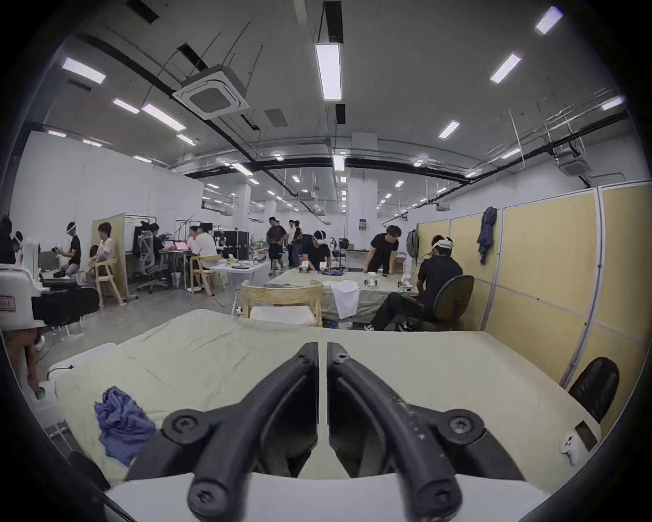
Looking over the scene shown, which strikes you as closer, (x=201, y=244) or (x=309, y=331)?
(x=309, y=331)

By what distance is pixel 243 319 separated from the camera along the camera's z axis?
1.094 m

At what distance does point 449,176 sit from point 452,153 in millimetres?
1991

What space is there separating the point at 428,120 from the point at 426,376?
7168 mm

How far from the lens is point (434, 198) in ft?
27.251

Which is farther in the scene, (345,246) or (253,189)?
(253,189)

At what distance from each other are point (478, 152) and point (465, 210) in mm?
2928

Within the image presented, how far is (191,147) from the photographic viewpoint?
615.8 centimetres

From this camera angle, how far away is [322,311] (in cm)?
204.3

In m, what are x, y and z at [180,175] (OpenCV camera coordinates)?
(-4.608, -2.707, 4.560)

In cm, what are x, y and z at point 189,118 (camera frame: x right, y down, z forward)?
(-466.5, -487.4, 422.8)

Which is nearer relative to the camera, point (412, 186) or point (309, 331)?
point (309, 331)

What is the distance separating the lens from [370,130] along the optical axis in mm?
5963

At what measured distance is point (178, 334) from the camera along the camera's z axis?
76.4cm

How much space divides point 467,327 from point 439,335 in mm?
951

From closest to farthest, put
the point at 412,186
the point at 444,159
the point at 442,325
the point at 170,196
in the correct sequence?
the point at 442,325 → the point at 170,196 → the point at 444,159 → the point at 412,186

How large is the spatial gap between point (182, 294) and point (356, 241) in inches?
208.68

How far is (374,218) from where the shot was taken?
6.480 meters

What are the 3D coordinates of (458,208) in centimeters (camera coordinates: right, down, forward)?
(671.7, -268.6, 805.5)

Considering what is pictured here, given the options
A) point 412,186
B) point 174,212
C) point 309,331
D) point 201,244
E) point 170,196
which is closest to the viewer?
point 309,331

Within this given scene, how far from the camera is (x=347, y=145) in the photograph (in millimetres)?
6691

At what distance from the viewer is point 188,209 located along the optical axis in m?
5.123

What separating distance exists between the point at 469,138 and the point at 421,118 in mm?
2215
